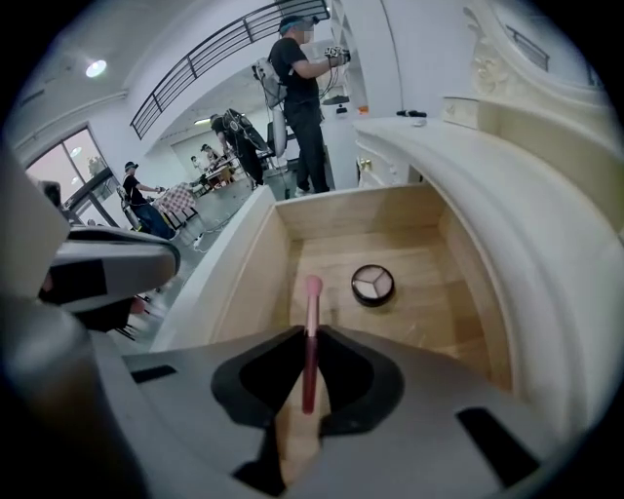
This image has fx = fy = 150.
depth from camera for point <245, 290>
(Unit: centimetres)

14.0 cm.

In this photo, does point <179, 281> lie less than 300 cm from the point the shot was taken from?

Yes.

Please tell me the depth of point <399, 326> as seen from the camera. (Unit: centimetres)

14.1 cm.

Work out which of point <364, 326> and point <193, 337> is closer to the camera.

Point <193, 337>.

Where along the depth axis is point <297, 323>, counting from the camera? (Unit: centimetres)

16.9 cm.

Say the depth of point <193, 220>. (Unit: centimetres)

228.9 cm.

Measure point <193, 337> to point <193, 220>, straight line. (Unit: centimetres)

322.4 cm.

